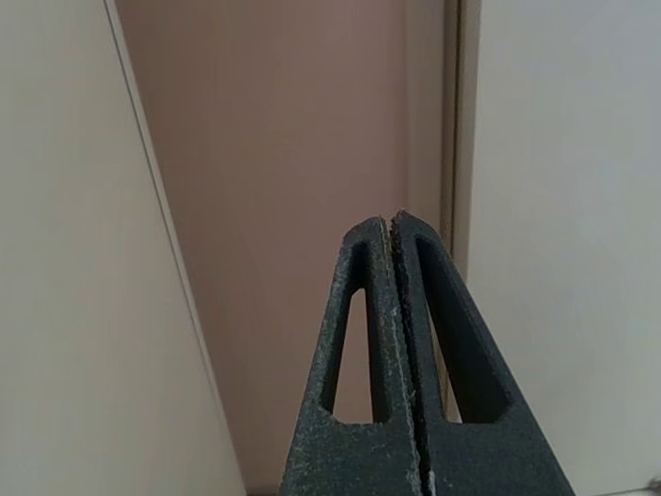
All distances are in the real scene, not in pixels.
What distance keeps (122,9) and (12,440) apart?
1.414 ft

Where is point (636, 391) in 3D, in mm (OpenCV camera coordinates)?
(391, 184, 766)

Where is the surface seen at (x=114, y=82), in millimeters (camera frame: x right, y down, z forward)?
(-173, -132, 491)

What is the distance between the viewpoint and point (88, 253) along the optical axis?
1.292 feet

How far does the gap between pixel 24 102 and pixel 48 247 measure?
0.256 feet

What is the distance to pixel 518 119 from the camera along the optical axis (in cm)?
56.1

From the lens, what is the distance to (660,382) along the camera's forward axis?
760 mm

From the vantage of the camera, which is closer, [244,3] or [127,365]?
[127,365]

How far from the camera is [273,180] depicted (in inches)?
26.48

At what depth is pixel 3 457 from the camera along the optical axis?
0.265m

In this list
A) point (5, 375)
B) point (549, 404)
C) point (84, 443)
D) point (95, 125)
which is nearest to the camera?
point (5, 375)

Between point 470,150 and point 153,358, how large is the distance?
34.6 cm

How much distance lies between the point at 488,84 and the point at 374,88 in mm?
122

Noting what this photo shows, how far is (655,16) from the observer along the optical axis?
514 mm

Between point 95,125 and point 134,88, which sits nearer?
point 95,125

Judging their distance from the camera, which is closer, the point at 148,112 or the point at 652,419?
the point at 148,112

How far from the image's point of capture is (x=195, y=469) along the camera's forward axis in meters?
0.610

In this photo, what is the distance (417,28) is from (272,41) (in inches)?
5.48

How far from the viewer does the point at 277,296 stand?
2.489 ft

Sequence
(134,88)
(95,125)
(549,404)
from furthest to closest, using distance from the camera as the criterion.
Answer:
(549,404), (134,88), (95,125)

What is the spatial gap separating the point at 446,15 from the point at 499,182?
164 millimetres

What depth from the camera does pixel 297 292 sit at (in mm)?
755

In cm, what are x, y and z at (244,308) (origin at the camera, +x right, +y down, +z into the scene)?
(-10.9, 7.6, 76.7)
